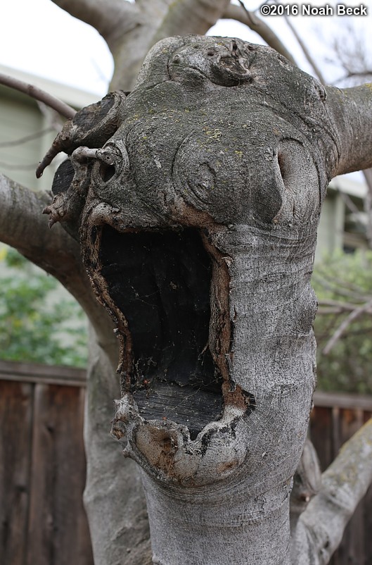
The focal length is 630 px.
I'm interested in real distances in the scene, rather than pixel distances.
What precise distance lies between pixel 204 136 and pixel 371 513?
120 inches

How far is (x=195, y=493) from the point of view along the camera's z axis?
1.01m

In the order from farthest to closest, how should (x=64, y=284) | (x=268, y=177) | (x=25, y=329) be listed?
(x=25, y=329), (x=64, y=284), (x=268, y=177)

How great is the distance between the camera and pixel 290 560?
131 centimetres

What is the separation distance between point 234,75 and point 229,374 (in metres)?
0.50

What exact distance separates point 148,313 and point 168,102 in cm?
37

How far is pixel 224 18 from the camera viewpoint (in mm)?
2662

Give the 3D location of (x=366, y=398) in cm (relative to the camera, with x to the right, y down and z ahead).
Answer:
(104, 67, 361)

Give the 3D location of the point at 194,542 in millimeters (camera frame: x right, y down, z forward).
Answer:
(15, 447, 1080)

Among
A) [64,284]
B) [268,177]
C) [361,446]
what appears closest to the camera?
[268,177]

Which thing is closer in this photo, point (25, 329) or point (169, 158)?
point (169, 158)

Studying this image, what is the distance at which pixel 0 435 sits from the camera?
8.45 feet

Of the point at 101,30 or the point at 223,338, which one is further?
the point at 101,30

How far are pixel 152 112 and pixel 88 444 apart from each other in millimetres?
1029

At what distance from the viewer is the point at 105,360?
172 cm

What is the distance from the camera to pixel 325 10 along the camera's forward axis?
2.11 m

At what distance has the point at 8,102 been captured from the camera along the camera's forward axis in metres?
6.17

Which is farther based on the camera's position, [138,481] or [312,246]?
[138,481]

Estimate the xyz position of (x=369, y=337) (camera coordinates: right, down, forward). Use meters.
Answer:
(1.66, 0.49, 5.65)

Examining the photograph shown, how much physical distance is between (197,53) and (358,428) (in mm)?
2838

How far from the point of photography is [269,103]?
1.07m

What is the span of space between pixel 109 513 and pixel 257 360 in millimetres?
831

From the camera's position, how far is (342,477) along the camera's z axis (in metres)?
1.90
